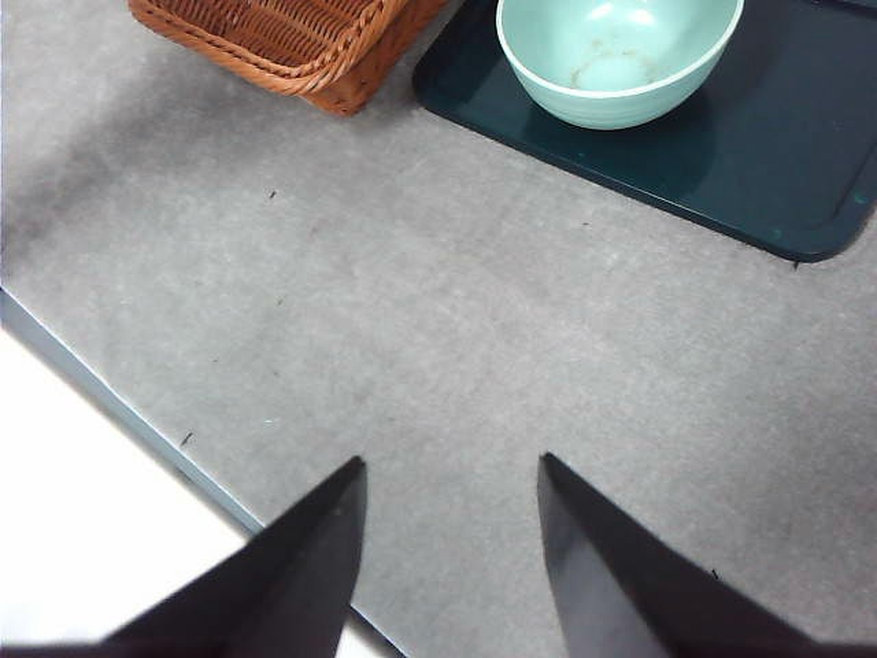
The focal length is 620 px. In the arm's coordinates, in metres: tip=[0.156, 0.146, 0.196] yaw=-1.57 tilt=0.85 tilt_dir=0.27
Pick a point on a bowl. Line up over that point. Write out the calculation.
Bowl: pixel (617, 56)
Where the gripper would land: (561, 556)
Offset right in the picture ≈ 0.054 m
Offset up in the picture ≈ 0.274 m
Picture right, in the arm's axes = (cos(yaw), sin(yaw)) = (cos(-1.57), sin(-1.57)) = (0.001, -1.000)
Picture up, in the arm's axes = (-sin(yaw), cos(yaw)) = (1.000, 0.001)
Move = offset right × picture right + offset up × picture up = 0.054 × (0.001, -1.000) + 0.274 × (1.000, 0.001) = (0.274, -0.054) m
Target = tip + move = (0.156, 0.146) + (0.274, -0.054) = (0.430, 0.092) m
Distance to move = √(0.274² + (-0.054)²) = 0.279 m
Lined up to begin with (within 0.02 m)? 0.279 ≥ 0.02, so no
